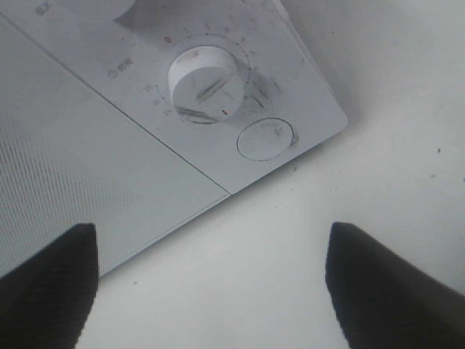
Operator: Distance from the jaw tips to the round button along the approach axis?
Robot: 12.6 cm more.
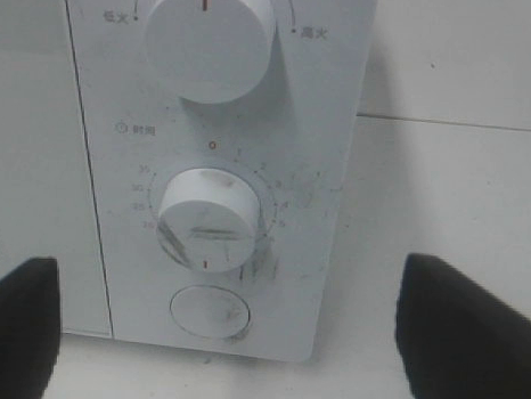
Operator: Distance from the jaw tips to the plain round white button along the approach axis?
Robot: 10.6 cm more.
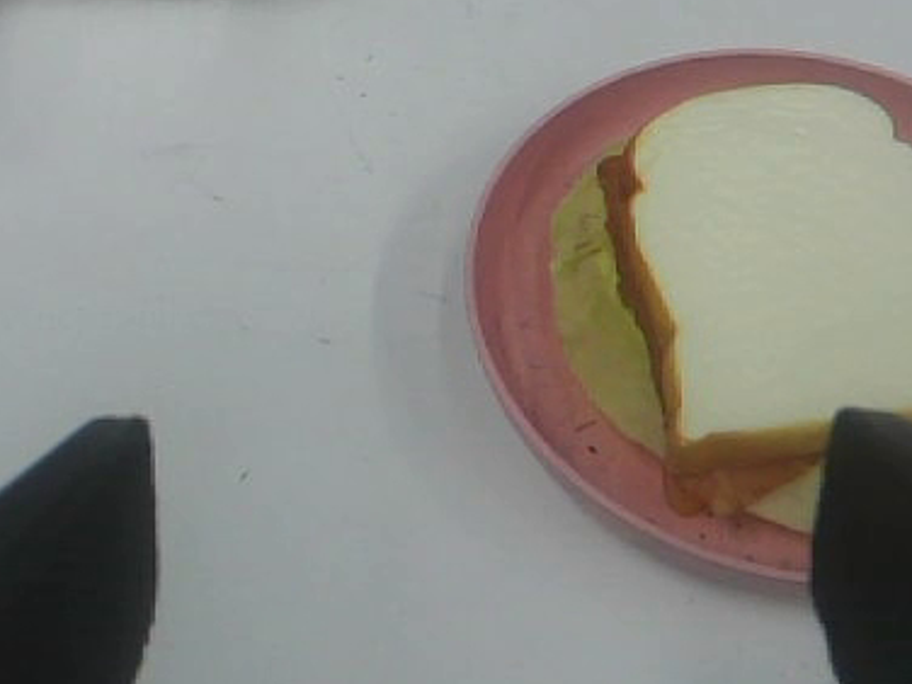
Operator: Distance from the jaw tips to the sandwich at pixel [813, 268] along the approach axis?
Robot: 23.7 cm more.
